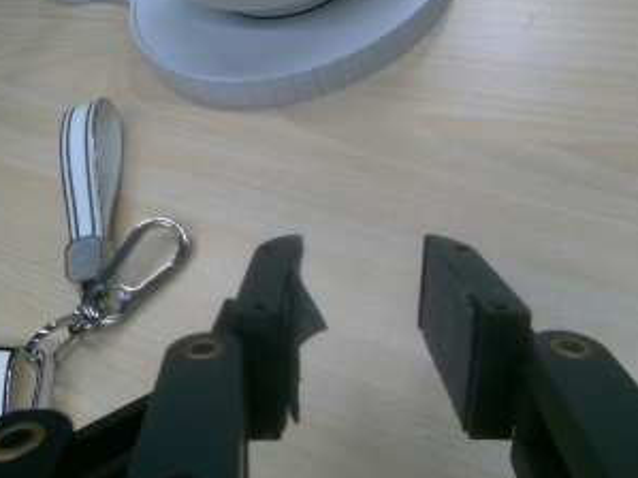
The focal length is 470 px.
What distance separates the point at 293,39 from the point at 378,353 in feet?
0.454

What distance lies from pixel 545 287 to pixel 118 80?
0.720 feet

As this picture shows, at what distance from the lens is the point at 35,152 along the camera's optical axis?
8.85 inches

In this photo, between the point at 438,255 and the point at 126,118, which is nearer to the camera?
the point at 438,255

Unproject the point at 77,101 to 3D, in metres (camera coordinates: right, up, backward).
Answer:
(-0.124, 0.071, -0.237)

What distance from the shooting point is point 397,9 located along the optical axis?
0.642 feet

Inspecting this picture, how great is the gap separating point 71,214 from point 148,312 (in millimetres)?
52

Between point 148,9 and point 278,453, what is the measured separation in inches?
8.69

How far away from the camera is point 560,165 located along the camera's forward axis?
0.161 meters

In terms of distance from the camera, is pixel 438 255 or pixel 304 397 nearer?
pixel 438 255

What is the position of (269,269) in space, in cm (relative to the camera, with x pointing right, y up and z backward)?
(-0.9, -0.6, -8.8)

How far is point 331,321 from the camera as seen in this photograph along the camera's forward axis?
152 millimetres

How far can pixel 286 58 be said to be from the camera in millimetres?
197

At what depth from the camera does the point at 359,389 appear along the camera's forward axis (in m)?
0.141

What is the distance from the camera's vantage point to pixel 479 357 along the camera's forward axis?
0.074m

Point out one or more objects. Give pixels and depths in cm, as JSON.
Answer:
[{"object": "silver clip", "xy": [135, 265], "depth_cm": 17.9}]

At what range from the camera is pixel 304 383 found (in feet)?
0.475

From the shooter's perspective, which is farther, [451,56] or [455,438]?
[451,56]
